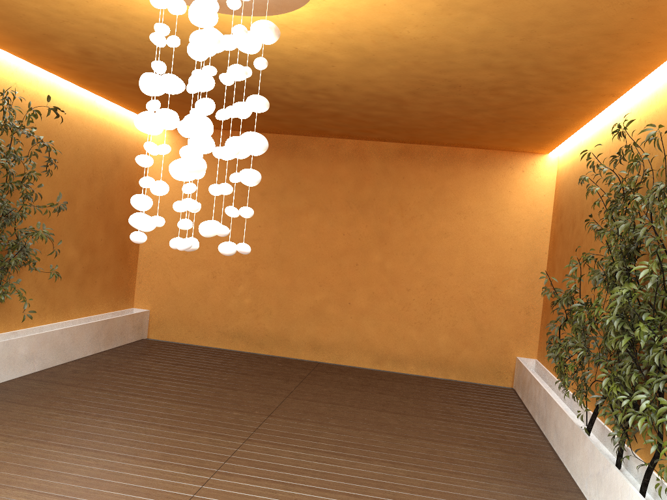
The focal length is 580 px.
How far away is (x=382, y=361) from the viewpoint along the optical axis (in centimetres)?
762

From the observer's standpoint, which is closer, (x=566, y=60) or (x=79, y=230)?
(x=566, y=60)

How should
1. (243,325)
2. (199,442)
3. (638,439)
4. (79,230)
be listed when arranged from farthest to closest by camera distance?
(243,325) > (79,230) > (199,442) > (638,439)

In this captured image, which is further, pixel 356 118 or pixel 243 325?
pixel 243 325

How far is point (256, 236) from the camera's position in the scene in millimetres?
7893

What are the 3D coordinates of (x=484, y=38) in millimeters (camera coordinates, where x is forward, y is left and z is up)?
(3671, -962, 1347)

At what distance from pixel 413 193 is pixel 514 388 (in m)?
2.79

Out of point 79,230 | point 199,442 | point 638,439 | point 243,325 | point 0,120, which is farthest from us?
point 243,325

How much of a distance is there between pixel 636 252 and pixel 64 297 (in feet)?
19.0

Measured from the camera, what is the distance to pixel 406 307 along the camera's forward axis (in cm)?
757

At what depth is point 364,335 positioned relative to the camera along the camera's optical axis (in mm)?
7655

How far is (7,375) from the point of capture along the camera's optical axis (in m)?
5.40

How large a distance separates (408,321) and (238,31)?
5.31 m

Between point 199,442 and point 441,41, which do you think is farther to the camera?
point 199,442

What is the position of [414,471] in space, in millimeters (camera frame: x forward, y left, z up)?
(4210, -591, -1612)

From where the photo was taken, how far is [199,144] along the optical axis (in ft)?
10.6

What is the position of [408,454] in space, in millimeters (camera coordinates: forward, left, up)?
(4531, -590, -1607)

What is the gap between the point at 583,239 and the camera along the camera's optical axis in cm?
572

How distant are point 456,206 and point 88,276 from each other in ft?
15.3

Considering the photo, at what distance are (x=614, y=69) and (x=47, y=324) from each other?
234 inches

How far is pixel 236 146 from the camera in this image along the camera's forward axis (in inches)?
114

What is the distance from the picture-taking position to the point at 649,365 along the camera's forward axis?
133 inches

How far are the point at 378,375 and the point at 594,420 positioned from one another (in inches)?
125
